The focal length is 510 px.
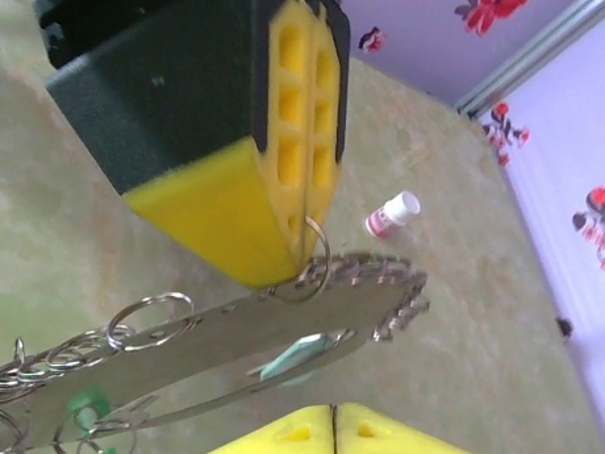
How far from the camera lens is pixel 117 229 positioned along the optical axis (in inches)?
13.88

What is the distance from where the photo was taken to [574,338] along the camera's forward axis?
2.122 ft

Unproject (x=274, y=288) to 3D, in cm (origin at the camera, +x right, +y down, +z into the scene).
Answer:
(-0.7, 1.5, 12.6)

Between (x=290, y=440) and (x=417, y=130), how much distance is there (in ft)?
2.108

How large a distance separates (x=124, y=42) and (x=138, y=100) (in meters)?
0.013

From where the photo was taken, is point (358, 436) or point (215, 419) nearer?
point (358, 436)

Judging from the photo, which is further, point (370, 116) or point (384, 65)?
point (384, 65)

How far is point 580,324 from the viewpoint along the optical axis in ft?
2.110

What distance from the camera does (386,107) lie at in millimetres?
663

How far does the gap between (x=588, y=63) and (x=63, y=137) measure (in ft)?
2.330

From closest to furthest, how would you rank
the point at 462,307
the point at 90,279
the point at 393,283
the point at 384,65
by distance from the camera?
the point at 393,283, the point at 90,279, the point at 462,307, the point at 384,65

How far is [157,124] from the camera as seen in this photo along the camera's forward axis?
0.108m

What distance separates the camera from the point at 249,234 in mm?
114

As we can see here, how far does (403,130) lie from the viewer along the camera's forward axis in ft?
2.158

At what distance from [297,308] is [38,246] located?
240 mm

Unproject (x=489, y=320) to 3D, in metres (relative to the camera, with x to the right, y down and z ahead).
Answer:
(0.207, 0.103, 0.555)

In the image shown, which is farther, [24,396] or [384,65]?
[384,65]

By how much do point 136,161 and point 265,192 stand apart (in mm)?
29

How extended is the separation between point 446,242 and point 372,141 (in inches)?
5.74

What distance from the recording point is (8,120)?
1.138 feet

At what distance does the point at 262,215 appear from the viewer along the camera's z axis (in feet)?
0.360

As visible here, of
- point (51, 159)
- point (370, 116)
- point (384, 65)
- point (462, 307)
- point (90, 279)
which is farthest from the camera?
point (384, 65)

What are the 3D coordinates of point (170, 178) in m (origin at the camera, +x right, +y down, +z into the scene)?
(-0.027, -0.010, 0.108)
